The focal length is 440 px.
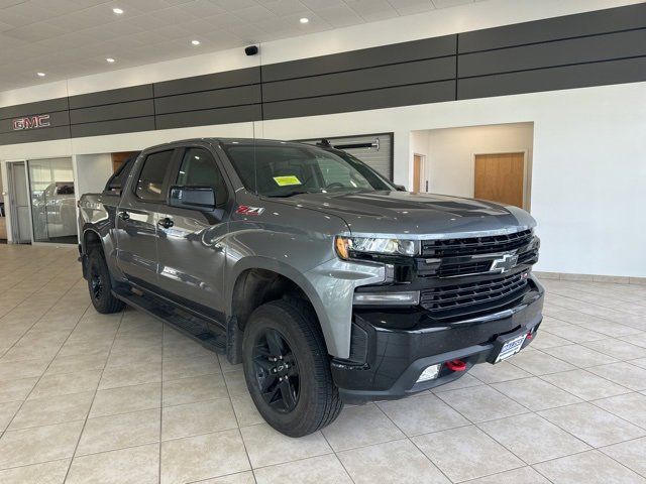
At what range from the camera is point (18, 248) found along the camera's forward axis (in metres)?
10.1

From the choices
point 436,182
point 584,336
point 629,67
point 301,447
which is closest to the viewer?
point 301,447

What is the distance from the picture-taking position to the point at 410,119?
21.7ft

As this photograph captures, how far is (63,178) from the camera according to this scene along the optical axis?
10.2 m

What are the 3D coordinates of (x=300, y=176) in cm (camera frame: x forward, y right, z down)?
(271, -14, -40)

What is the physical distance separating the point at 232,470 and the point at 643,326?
3896 millimetres

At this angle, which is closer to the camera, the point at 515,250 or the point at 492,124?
the point at 515,250

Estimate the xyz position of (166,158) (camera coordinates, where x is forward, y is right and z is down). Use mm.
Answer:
(3254, -1171, -621)

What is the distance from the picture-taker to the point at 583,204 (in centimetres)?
582

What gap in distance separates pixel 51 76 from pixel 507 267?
10.7 m

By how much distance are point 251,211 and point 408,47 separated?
17.3ft

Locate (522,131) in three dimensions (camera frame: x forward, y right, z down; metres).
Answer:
(7.61, 3.48, -1.93)

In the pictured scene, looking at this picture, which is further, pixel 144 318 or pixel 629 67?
pixel 629 67

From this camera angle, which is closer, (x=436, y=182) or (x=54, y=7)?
(x=54, y=7)

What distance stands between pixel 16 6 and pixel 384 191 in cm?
618

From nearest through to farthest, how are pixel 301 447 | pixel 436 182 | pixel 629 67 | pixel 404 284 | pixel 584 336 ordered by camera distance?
pixel 404 284, pixel 301 447, pixel 584 336, pixel 629 67, pixel 436 182

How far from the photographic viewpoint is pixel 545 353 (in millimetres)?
3334

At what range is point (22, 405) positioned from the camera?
8.47ft

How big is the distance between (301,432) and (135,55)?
8.25 meters

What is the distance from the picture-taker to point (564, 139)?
5.84 meters

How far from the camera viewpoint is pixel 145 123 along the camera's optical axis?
8.91 metres

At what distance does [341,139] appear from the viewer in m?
7.20

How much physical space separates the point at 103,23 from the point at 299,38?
2.99m
